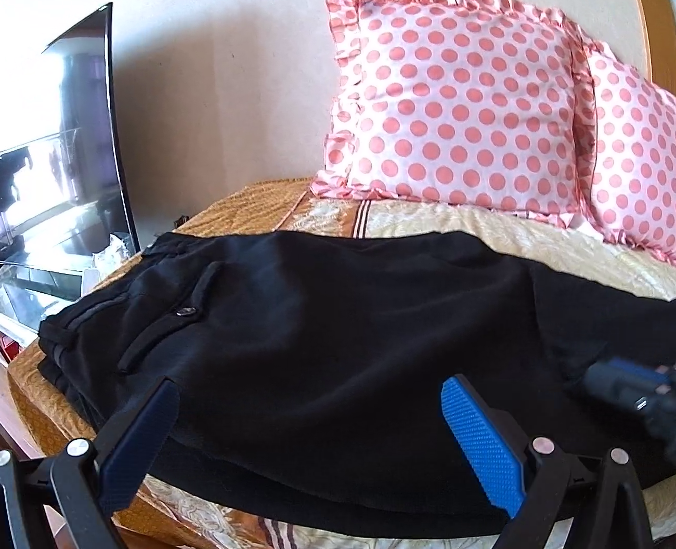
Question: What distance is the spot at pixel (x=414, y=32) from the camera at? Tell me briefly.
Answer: The spot at pixel (x=414, y=32) is at a depth of 419mm.

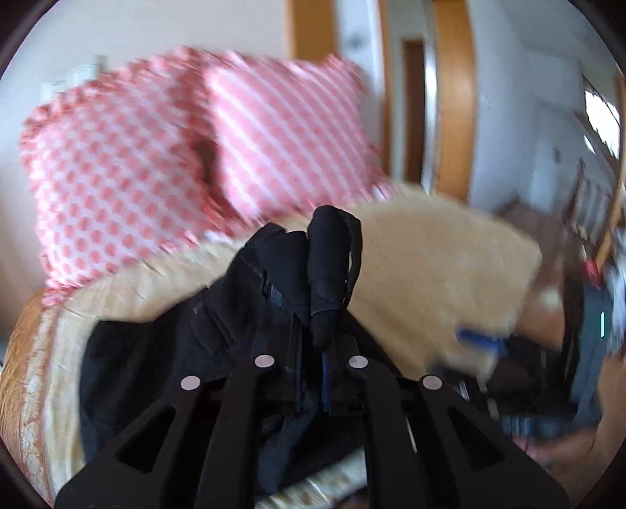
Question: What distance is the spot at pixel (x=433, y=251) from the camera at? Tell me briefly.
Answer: The spot at pixel (x=433, y=251) is at a depth of 382mm.

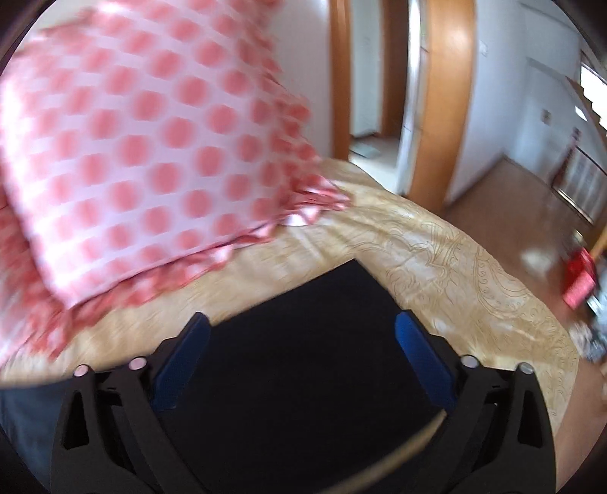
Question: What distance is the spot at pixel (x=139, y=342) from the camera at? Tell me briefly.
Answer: The spot at pixel (x=139, y=342) is at a depth of 178mm.

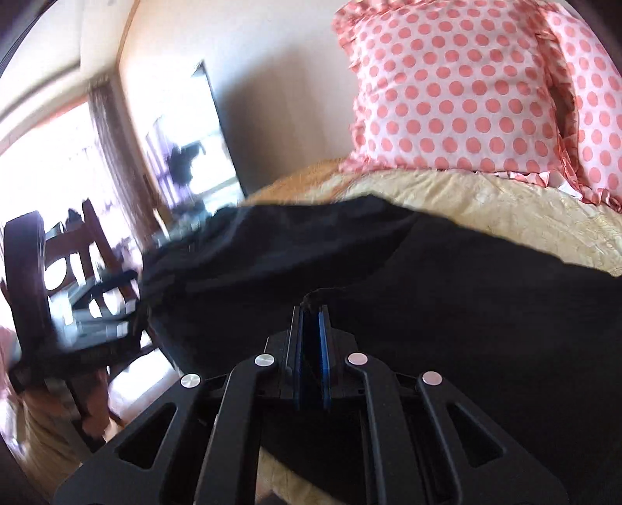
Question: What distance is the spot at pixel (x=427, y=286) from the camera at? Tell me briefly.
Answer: The spot at pixel (x=427, y=286) is at a depth of 151mm.

